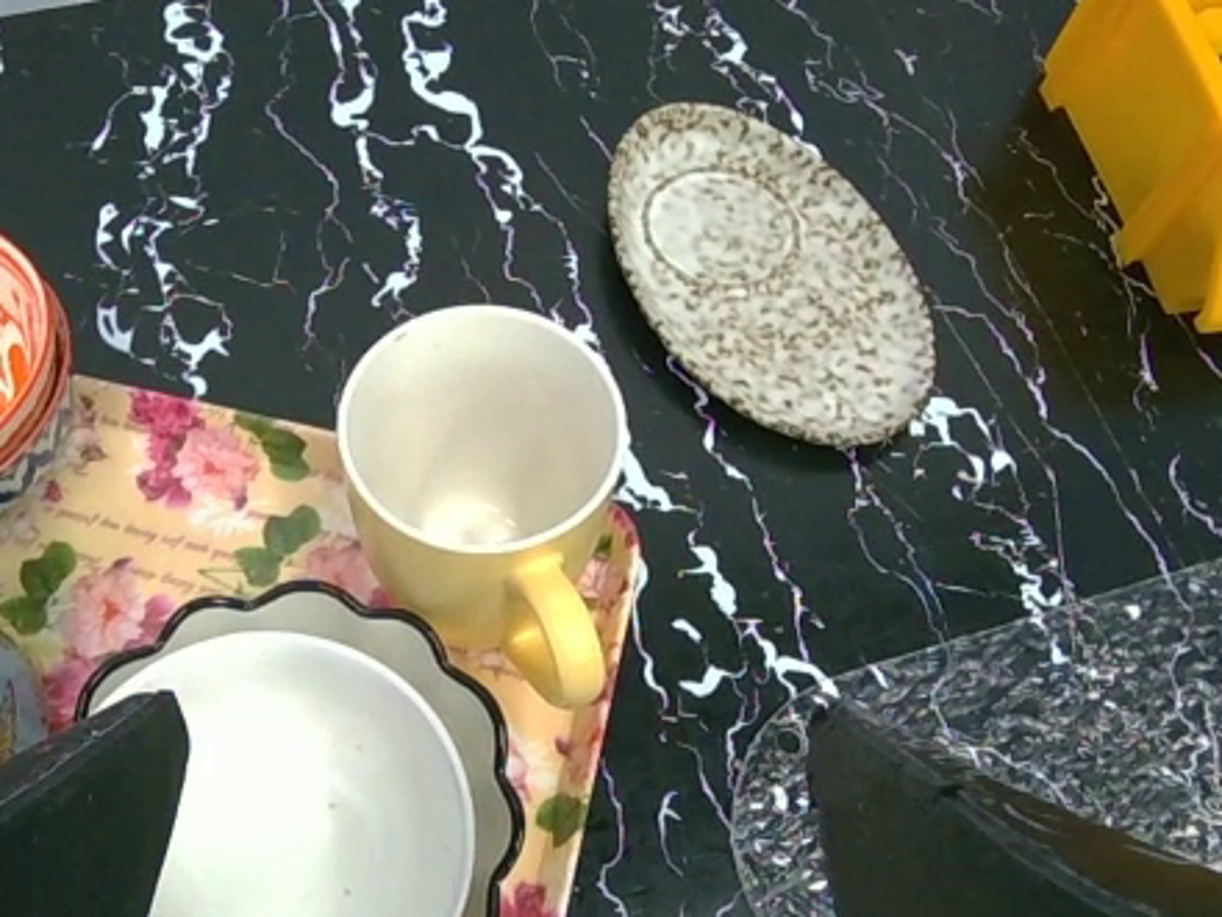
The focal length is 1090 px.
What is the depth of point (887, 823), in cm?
11.9
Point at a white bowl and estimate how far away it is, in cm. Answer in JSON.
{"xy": [312, 893], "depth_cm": 33.2}
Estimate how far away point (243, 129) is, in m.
0.482
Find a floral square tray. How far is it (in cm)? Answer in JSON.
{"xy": [170, 504], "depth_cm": 40.2}
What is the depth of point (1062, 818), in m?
0.100
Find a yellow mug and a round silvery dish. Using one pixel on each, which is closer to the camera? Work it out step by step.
Yellow mug: at (484, 434), depth ≈ 35.6 cm
Round silvery dish: at (767, 276), depth ≈ 44.8 cm
Compare the depths: 35.6 < 44.8
Closer: yellow mug
